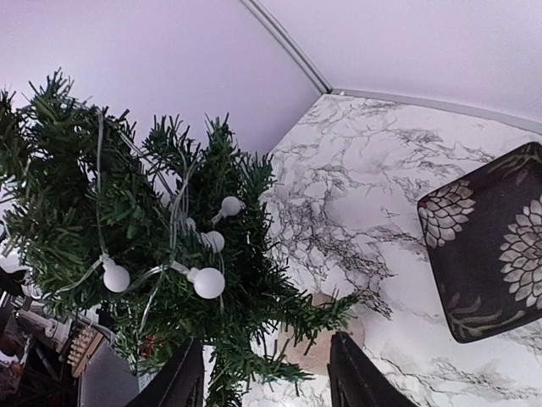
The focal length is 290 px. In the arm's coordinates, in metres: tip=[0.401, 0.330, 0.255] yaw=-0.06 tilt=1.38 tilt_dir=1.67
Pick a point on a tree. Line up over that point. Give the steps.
Tree: pixel (49, 174)
Spot straight below the gripper: (421, 398)
Offset right in the image ≈ -0.072 m
Offset up in the image ≈ 0.071 m
Image right, in the arm's axes = (cos(yaw), sin(yaw)) = (cos(-0.06), sin(-0.06)) = (0.998, -0.060)
Image up, in the arm's axes = (-sin(yaw), cos(yaw)) = (0.060, 0.998)
Move = offset right × image right + offset up × image up = -0.072 × (0.998, -0.060) + 0.071 × (0.060, 0.998) = (-0.068, 0.075) m
New position = tip + move = (0.401, 0.330) + (-0.068, 0.075) = (0.333, 0.405) m
Length of the move = √((-0.068)² + 0.075²) = 0.101 m
Lined up before the move (within 0.02 m)? 0.101 ≥ 0.02, so no
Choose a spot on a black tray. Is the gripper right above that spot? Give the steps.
Black tray: pixel (480, 220)
Spot straight below the gripper: (421, 398)
Offset right in the image ≈ 0.134 m
Offset up in the image ≈ 0.155 m
Image right, in the arm's axes = (cos(yaw), sin(yaw)) = (cos(-0.06), sin(-0.06)) = (0.998, -0.060)
Image up, in the arm's axes = (-sin(yaw), cos(yaw)) = (0.060, 0.998)
Move = offset right × image right + offset up × image up = 0.134 × (0.998, -0.060) + 0.155 × (0.060, 0.998) = (0.143, 0.147) m
New position = tip + move = (0.401, 0.330) + (0.143, 0.147) = (0.544, 0.477) m
Length of the move = √(0.143² + 0.147²) = 0.205 m
Lined up (within 0.02 m)? 0.205 ≥ 0.02, so no
